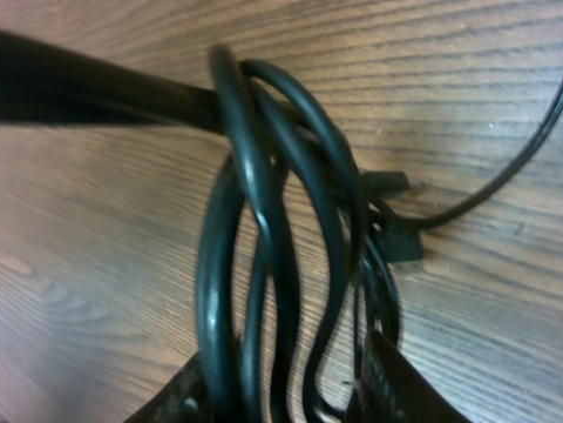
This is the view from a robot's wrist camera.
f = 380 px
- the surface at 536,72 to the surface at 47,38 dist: 40 centimeters.
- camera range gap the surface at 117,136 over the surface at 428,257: 13 centimeters.
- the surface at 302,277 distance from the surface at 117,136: 20 centimeters.
